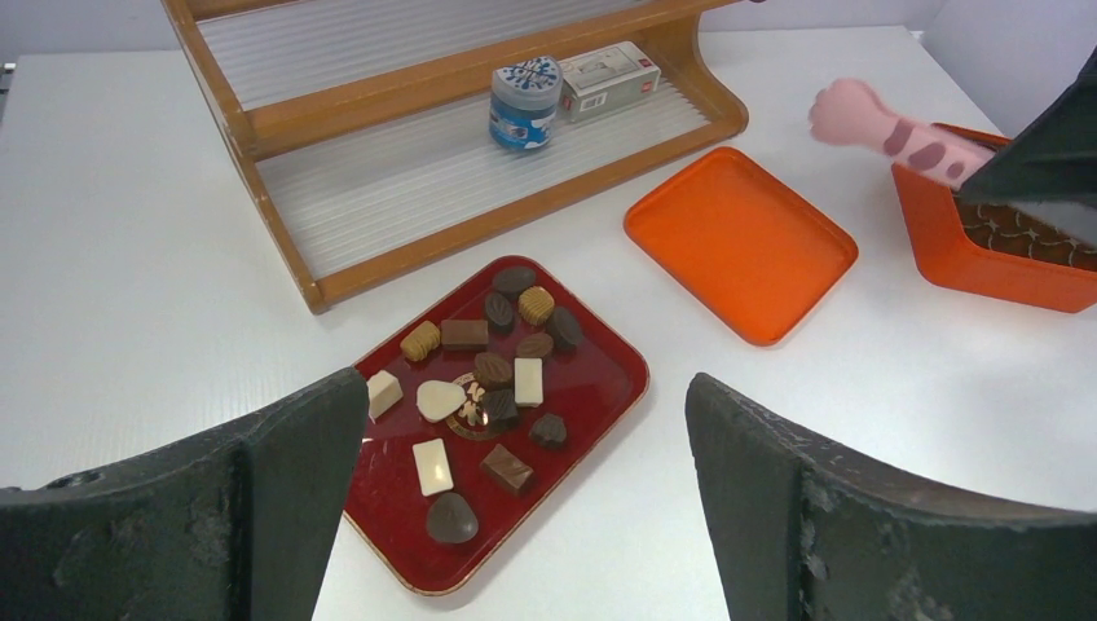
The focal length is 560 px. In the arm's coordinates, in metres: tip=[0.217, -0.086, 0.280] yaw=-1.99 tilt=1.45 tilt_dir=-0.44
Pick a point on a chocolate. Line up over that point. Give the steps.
Chocolate: pixel (501, 465)
Where the gripper would land: (474, 547)
Gap right in the image ≈ 0.014 m
Gap up in the image ≈ 0.053 m
Image right, in the arm's axes = (cos(yaw), sin(yaw)) = (cos(-1.99), sin(-1.99)) = (-0.407, -0.913)
Image up, in the arm's axes = (-sin(yaw), cos(yaw)) = (0.913, -0.407)
Move = gap right × image right + gap up × image up = 0.014 × (-0.407, -0.913) + 0.053 × (0.913, -0.407) = (0.043, -0.034) m
New position = tip + move = (0.217, -0.086) + (0.043, -0.034) = (0.260, -0.120) m
Distance to move = √(0.043² + (-0.034)²) = 0.055 m
Lined up already (within 0.02 m)? 0.055 ≥ 0.02, so no
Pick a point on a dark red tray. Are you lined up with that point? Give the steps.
Dark red tray: pixel (595, 375)
Where the gripper would land: (474, 547)
Gap right in the image ≈ 0.086 m
Gap up in the image ≈ 0.133 m
Image right, in the arm's axes = (cos(yaw), sin(yaw)) = (cos(-1.99), sin(-1.99)) = (-0.407, -0.913)
Image up, in the arm's axes = (-sin(yaw), cos(yaw)) = (0.913, -0.407)
Move = gap right × image right + gap up × image up = 0.086 × (-0.407, -0.913) + 0.133 × (0.913, -0.407) = (0.086, -0.133) m
New position = tip + move = (0.217, -0.086) + (0.086, -0.133) = (0.303, -0.219) m
Distance to move = √(0.086² + (-0.133)²) = 0.158 m
Lined up (within 0.02 m)? 0.158 ≥ 0.02, so no
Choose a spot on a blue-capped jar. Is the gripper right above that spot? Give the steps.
Blue-capped jar: pixel (527, 83)
Where the gripper would land: (474, 547)
Gap right in the image ≈ 0.014 m
Gap up in the image ≈ 0.374 m
Image right, in the arm's axes = (cos(yaw), sin(yaw)) = (cos(-1.99), sin(-1.99)) = (-0.407, -0.913)
Image up, in the arm's axes = (-sin(yaw), cos(yaw)) = (0.913, -0.407)
Move = gap right × image right + gap up × image up = 0.014 × (-0.407, -0.913) + 0.374 × (0.913, -0.407) = (0.336, -0.165) m
New position = tip + move = (0.217, -0.086) + (0.336, -0.165) = (0.553, -0.251) m
Distance to move = √(0.336² + (-0.165)²) = 0.374 m
Lined up (within 0.02 m)? 0.374 ≥ 0.02, so no
